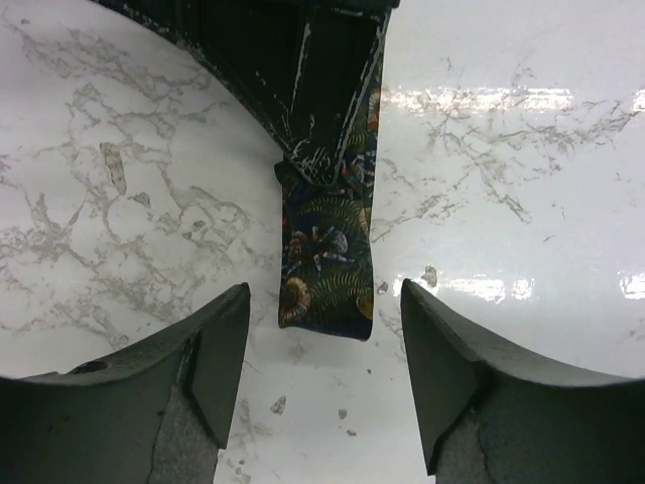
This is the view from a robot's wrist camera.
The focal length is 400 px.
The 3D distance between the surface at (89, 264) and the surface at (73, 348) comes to 4.6 centimetres.
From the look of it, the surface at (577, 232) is 19.9 centimetres from the camera.
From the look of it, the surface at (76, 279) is 20.2 centimetres from the camera.
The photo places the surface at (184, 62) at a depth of 19.1 centimetres.
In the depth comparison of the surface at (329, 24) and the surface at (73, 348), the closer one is the surface at (329, 24).
